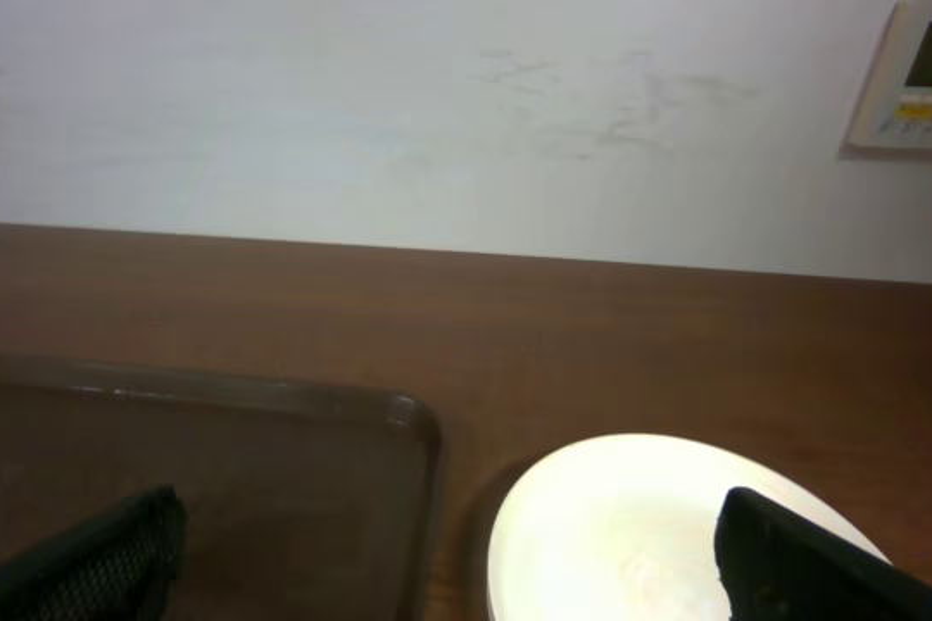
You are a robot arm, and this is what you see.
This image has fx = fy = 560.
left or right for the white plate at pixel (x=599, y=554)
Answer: right
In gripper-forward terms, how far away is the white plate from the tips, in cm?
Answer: 13.5 cm
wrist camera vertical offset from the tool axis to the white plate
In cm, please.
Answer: 16.1 cm down
